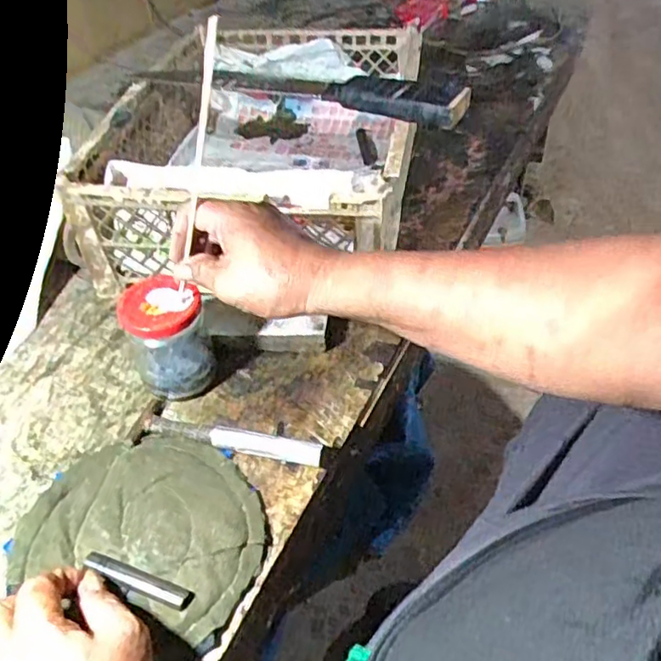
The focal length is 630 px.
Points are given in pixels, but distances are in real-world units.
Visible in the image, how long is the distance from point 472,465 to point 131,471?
78.3 centimetres

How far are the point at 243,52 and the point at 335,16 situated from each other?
461 millimetres

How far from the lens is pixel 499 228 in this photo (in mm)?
1271

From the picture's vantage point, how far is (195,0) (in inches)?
46.08

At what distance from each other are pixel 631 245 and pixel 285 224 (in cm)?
21.8

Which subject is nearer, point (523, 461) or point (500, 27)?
point (523, 461)

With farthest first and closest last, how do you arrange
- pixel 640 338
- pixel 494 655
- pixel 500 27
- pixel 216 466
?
pixel 500 27 → pixel 216 466 → pixel 640 338 → pixel 494 655

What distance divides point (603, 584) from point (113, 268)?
0.531 meters

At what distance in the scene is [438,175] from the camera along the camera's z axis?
2.631ft

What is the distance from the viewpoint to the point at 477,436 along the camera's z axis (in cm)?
115.3

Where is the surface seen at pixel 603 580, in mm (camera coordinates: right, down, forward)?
(114, 104, 262)

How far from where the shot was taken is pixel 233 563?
0.432 m

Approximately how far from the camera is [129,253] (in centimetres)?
62.2

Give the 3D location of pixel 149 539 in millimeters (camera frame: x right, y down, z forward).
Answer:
(-129, 149, 448)

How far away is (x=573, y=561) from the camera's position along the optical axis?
285 millimetres

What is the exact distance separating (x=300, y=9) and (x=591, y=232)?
897mm

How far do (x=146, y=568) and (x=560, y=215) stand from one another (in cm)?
139.6

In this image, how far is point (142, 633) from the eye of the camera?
36.1 cm

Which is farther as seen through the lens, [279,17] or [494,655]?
[279,17]

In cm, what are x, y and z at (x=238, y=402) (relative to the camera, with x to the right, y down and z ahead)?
(-8.0, 6.2, 54.5)

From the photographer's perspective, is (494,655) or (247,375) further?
(247,375)

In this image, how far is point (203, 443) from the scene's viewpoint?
50.8 cm

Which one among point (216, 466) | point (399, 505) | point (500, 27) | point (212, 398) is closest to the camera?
point (216, 466)
